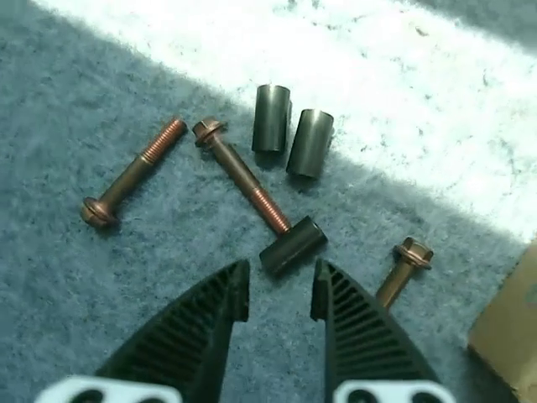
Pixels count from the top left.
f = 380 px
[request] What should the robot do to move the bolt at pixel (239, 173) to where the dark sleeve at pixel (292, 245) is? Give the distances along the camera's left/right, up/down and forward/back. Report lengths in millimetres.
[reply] 28mm right, 38mm down, 8mm back
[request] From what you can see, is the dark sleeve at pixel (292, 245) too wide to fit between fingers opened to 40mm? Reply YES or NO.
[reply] NO
